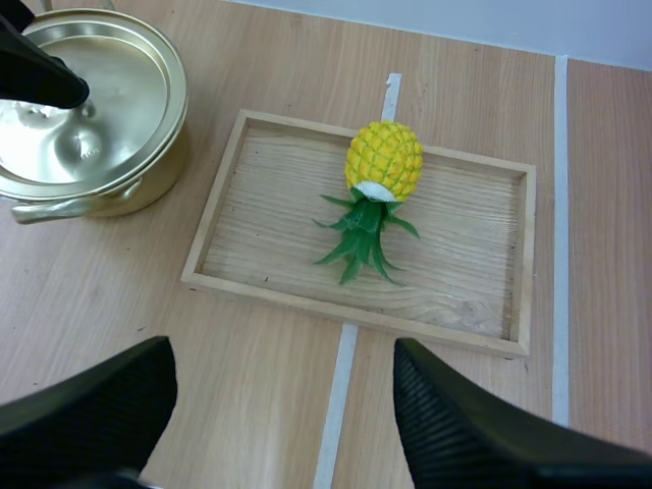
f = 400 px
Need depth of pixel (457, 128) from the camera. 37.2 centimeters from the camera.
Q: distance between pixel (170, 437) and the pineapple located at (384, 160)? I get 25.3 centimeters.
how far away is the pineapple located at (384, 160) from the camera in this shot 28.5 centimeters, roughly.
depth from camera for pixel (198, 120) It's 37.1 centimeters away.
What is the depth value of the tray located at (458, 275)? Maybe 31.8 centimeters.
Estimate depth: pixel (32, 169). Approximately 27.2 centimeters.
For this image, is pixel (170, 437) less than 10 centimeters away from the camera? no
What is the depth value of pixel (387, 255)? It's about 32.2 centimeters away.
